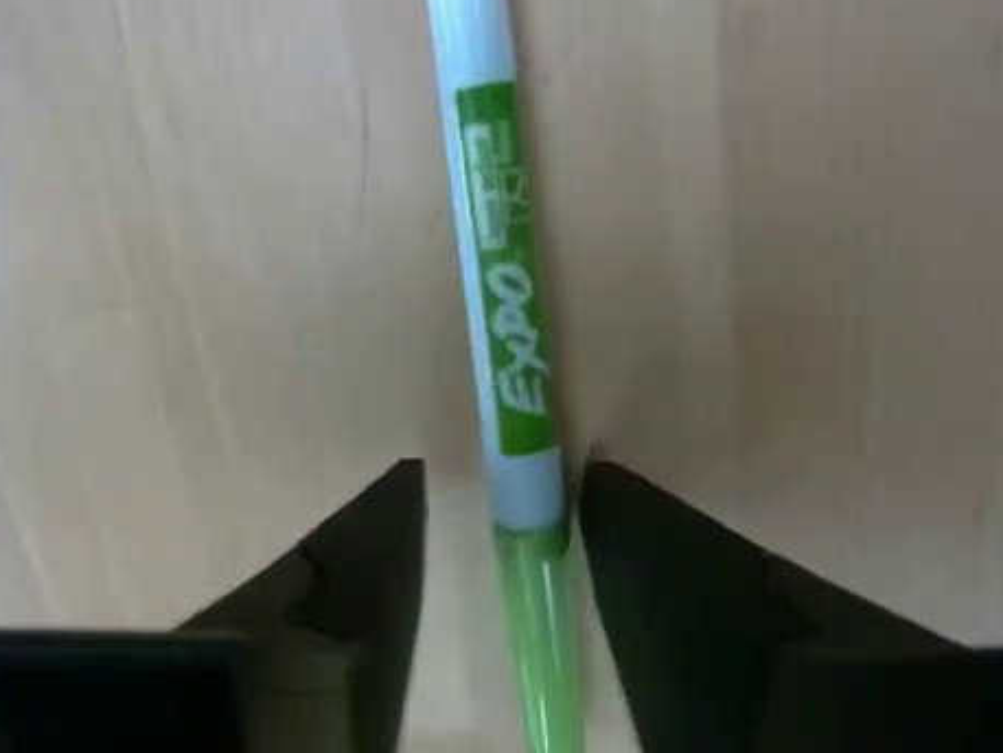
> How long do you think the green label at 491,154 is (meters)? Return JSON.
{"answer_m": 0.050}
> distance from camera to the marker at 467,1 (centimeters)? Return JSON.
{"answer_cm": 9.0}
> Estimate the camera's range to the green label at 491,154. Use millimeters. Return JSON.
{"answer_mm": 93}
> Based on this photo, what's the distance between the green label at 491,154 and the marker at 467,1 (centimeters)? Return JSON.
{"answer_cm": 1.9}
